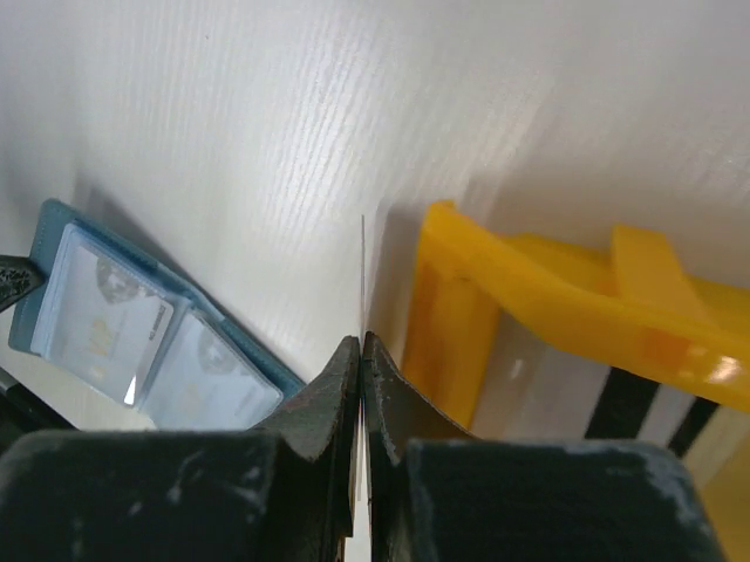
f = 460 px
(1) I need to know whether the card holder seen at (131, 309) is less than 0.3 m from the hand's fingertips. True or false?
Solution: true
